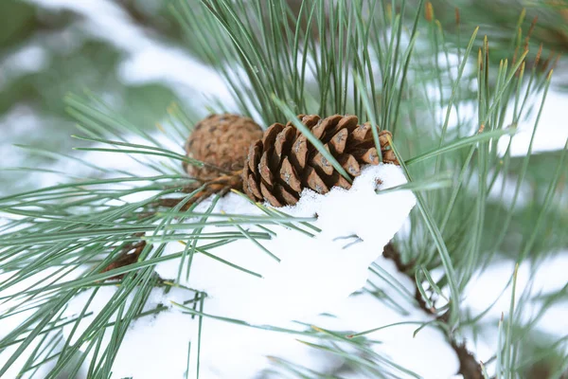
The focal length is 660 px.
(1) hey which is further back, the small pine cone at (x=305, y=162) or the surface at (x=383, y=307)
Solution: surface at (x=383, y=307)
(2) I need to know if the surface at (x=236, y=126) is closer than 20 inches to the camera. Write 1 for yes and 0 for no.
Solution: 1
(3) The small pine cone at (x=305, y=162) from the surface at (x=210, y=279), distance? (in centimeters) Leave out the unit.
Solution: 6.7
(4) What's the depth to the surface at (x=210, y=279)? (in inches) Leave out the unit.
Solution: 11.3
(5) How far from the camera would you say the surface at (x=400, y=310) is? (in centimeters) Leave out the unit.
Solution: 32.3
